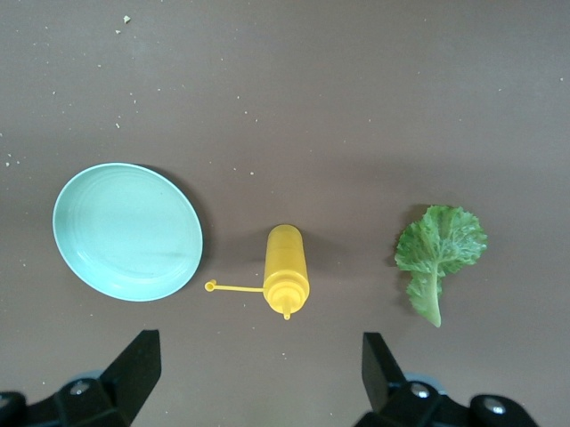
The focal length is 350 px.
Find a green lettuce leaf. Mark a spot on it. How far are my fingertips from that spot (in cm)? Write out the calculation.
Where the fingertips would meet: pixel (264, 340), depth ≈ 16.4 cm
Green lettuce leaf: pixel (441, 245), depth ≈ 45.9 cm
Ahead = object depth − fingertip depth = 45.9 − 16.4 = 29.5 cm
Right of the fingertips ≈ 21.7 cm
Down from the fingertips ≈ -1.9 cm
Straight-line distance = √(ahead² + right² + down²) = √(29.5² + 21.7² + (-1.9)²) = 36.7 cm
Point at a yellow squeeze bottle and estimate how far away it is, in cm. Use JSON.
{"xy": [287, 266], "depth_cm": 35.9}
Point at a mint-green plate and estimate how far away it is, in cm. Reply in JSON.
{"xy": [127, 231], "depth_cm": 47.4}
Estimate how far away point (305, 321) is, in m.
0.525
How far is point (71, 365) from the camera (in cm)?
55.7
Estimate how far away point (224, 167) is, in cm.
44.8
